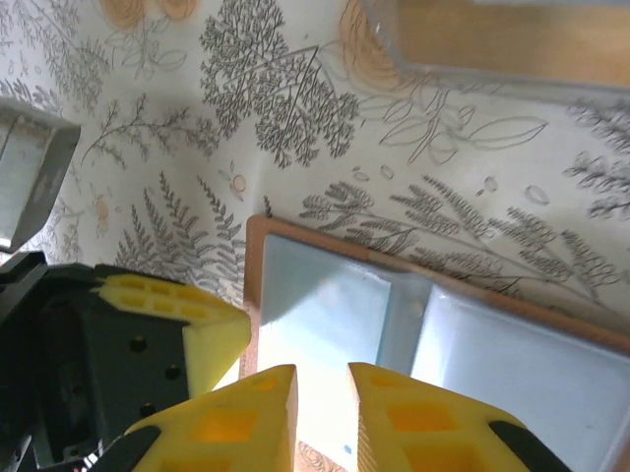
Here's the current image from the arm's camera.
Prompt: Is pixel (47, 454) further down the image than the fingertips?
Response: yes

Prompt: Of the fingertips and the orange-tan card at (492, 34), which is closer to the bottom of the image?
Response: the fingertips

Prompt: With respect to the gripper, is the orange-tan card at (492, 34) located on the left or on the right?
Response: right

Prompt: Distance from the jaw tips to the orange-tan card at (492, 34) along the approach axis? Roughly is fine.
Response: approximately 5 cm

